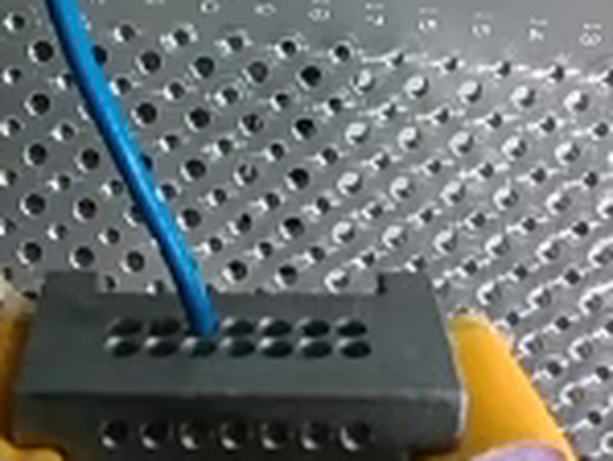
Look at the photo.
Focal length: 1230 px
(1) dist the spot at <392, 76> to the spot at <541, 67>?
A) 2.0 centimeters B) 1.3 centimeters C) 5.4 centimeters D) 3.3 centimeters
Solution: C
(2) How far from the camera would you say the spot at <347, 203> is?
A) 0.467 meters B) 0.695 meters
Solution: A
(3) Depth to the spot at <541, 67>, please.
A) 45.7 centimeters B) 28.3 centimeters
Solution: A
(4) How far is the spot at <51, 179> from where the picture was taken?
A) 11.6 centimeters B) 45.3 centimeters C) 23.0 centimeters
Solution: B
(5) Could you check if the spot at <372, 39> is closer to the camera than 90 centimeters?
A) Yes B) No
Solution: A
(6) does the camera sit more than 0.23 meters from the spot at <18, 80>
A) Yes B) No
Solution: A
